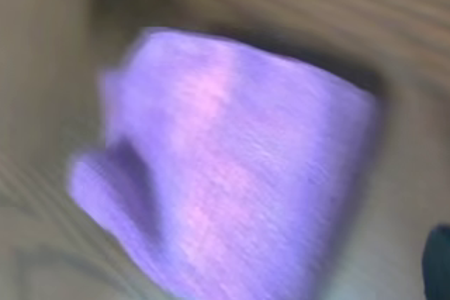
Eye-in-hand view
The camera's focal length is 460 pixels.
I want to know the distance between the gripper fingertips and the purple terry cloth near (215, 183). Give it in cm. Roughly is fine. Answer: 13
